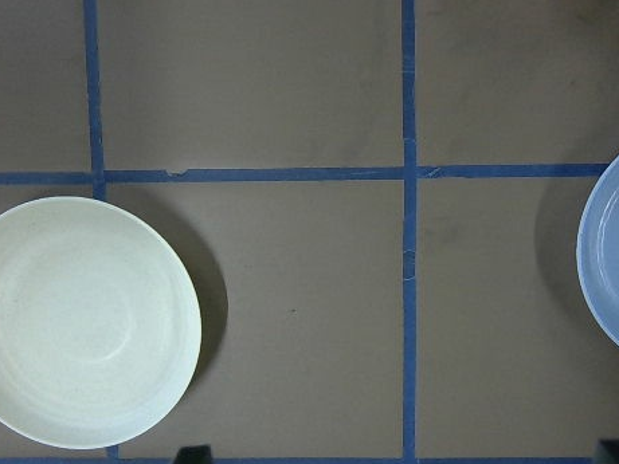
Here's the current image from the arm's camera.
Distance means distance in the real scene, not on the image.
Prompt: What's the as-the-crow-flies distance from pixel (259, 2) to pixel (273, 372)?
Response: Around 29.3 centimetres.

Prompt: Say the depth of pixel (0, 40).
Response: Around 50.4 centimetres.

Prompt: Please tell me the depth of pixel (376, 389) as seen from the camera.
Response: Around 50.7 centimetres.

